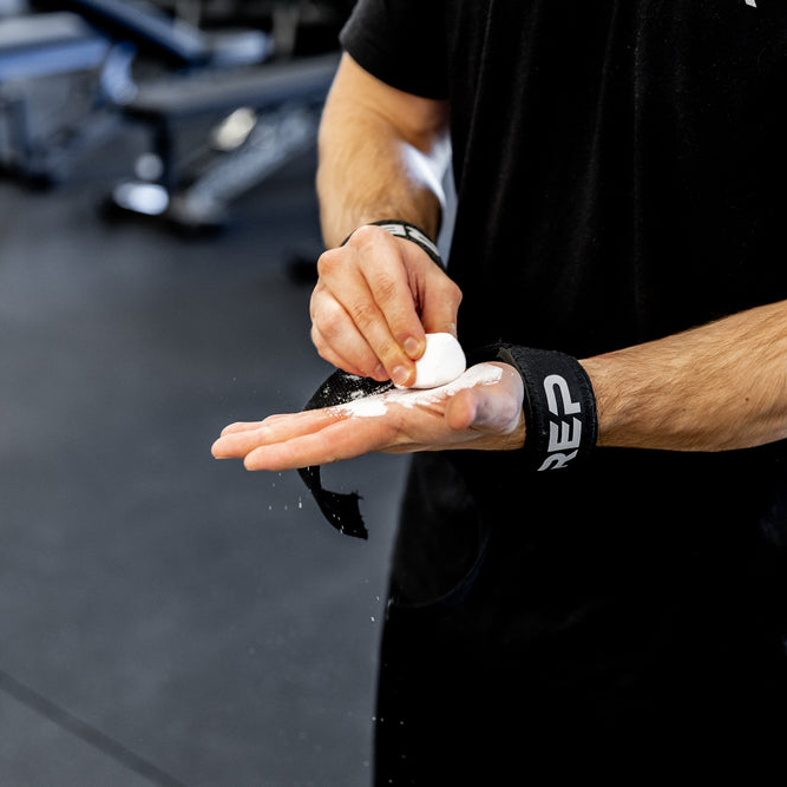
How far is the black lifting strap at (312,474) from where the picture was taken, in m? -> ~1.026 meters.
